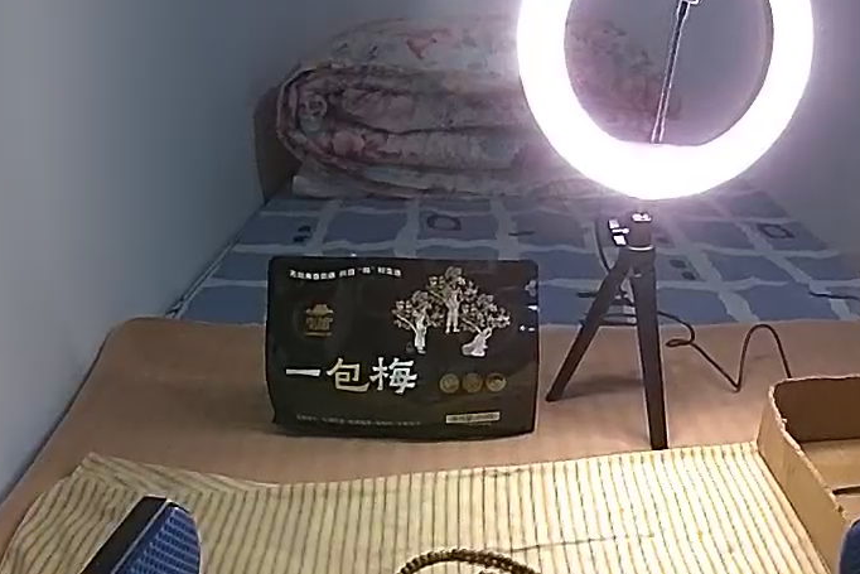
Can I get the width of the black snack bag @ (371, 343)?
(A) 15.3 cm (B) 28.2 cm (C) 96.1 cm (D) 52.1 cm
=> (A) 15.3 cm
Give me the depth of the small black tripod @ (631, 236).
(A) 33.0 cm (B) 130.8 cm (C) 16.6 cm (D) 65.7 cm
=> (D) 65.7 cm
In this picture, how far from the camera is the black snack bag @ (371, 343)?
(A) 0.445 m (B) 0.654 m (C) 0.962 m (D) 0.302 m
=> (B) 0.654 m
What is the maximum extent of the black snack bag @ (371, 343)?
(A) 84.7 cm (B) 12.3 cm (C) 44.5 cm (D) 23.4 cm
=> (D) 23.4 cm
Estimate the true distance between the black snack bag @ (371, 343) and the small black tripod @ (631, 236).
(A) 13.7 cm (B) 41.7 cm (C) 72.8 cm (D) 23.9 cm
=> (D) 23.9 cm
